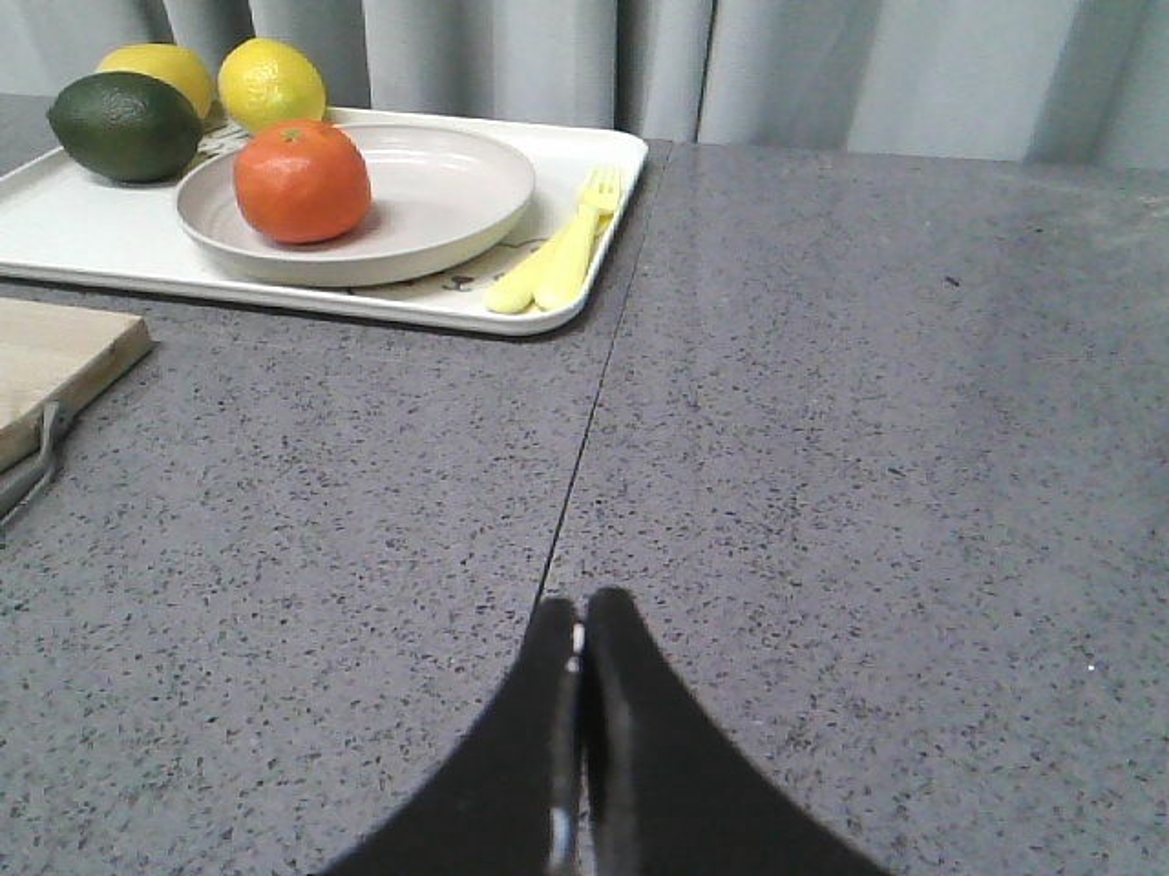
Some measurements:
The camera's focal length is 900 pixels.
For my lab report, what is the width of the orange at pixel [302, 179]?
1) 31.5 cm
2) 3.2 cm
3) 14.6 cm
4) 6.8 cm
4
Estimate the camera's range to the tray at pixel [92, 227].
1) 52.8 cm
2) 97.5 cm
1
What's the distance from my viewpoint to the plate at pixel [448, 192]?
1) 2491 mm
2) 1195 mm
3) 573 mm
3
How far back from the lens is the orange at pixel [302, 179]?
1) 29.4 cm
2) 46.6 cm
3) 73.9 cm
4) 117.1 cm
2
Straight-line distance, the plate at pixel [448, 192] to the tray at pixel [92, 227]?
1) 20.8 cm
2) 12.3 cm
1
